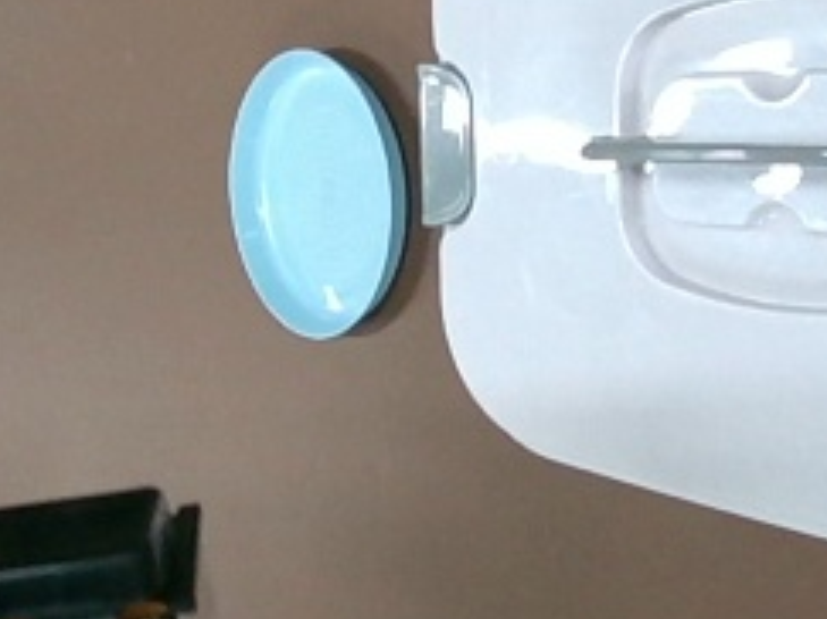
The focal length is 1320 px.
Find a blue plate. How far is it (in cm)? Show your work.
Pixel: (314, 171)
Endpoints: (316, 52), (316, 338)
Size in the image = 338 − 52 = 286 px
Real size ≈ 18.0 cm
Distance = focal length × real size ÷ size in the image = 1320 × 18.0 ÷ 286 = 83.1 cm
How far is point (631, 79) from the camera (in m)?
0.443
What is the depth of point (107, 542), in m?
0.277
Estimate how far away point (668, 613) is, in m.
0.646
